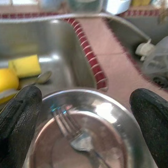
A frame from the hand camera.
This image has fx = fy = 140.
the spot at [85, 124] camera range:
18.3 cm.
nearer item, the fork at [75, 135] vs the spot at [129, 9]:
The fork at [75, 135].
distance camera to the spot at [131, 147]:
16.2 cm.
